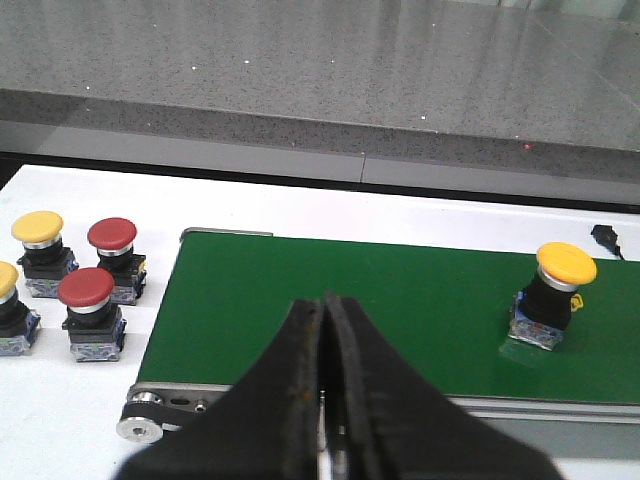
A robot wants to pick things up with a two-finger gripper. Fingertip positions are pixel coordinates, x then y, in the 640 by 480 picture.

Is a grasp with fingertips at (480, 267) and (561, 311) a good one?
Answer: No

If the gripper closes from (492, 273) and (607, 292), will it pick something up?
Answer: Yes

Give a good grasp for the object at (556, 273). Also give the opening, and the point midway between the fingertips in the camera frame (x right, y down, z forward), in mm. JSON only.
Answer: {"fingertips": [[509, 271], [594, 313]], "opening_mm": 61, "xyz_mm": [165, 54, 356]}

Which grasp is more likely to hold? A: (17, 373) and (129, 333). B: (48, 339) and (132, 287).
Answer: B

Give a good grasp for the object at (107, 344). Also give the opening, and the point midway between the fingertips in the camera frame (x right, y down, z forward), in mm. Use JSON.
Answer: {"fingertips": [[49, 324], [133, 299]], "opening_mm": 59, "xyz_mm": [-174, 72, 378]}

